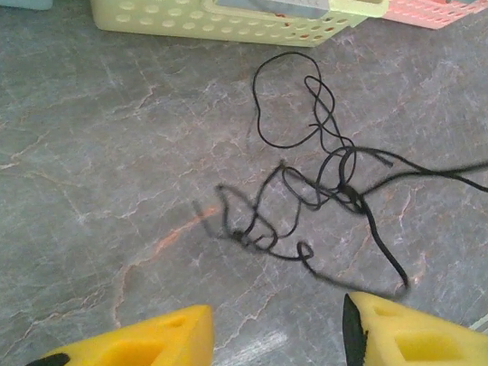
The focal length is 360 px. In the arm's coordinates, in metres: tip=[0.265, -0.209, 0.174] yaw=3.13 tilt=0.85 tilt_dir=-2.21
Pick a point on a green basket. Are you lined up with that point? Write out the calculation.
Green basket: at (170, 4)
Where the gripper would land if it went straight down: (140, 279)
Gap right in the image ~ -0.003 m
Gap up in the image ~ 0.166 m
Image right, in the arm's axes = (cos(yaw), sin(yaw)) = (cos(3.13), sin(3.13)) = (-1.000, 0.012)
Image up, in the arm's axes = (-sin(yaw), cos(yaw)) = (-0.012, -1.000)
Move = gap right * image right + gap up * image up = -0.003 * (-1.000, 0.012) + 0.166 * (-0.012, -1.000) = (0.001, -0.166) m
New position = tip + move = (0.265, -0.209) + (0.001, -0.166) = (0.266, -0.375) m
Distance to move = sqrt(0.001**2 + (-0.166)**2) = 0.166 m
Lined up (within 0.02 m)? 0.166 >= 0.02, so no
